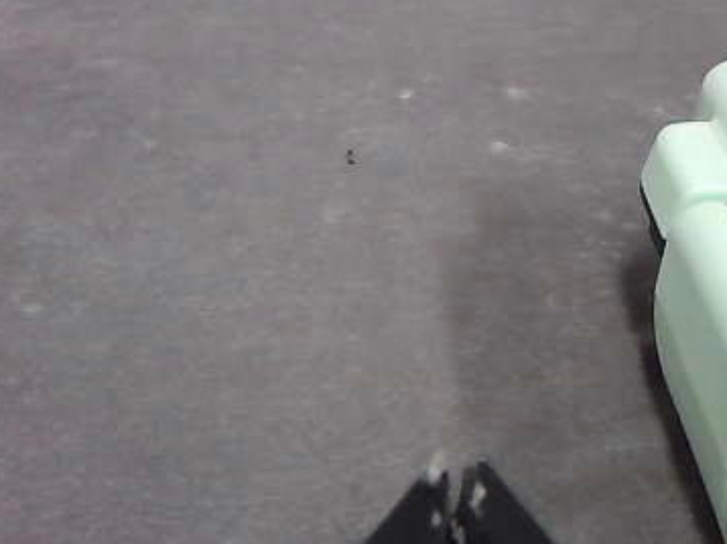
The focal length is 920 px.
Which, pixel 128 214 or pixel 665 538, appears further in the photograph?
pixel 128 214

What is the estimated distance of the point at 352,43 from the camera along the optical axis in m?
0.594

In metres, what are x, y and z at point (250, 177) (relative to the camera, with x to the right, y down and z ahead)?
(-0.053, -0.044, 0.441)

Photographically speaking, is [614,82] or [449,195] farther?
[614,82]

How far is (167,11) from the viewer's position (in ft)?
2.150

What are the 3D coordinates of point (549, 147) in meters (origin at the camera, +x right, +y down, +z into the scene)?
(0.094, -0.063, 0.459)

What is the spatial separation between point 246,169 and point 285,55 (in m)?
0.153

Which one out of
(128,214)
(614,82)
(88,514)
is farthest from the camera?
(614,82)

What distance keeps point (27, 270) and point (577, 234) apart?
0.733ft

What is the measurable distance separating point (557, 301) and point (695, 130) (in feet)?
0.283

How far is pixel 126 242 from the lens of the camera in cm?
39.5

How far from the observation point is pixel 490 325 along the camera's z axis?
13.23 inches

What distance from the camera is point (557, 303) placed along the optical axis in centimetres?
34.5

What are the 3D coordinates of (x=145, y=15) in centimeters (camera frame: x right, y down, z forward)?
(-14.7, -17.5, 64.7)

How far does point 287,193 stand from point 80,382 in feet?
0.466

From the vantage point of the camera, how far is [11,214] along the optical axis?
41.9 cm

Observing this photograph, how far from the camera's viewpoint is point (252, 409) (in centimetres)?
30.5

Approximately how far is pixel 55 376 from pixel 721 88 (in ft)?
0.806

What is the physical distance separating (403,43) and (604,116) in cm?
16.0

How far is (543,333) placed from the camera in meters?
0.331

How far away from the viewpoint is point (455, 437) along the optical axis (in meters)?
0.289

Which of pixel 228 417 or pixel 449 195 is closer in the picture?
pixel 228 417

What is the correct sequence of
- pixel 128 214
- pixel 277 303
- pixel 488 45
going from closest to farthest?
1. pixel 277 303
2. pixel 128 214
3. pixel 488 45
